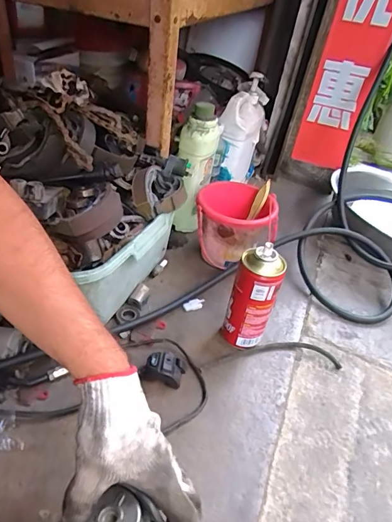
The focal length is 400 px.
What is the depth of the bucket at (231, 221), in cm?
78.5
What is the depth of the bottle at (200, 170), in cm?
81.7
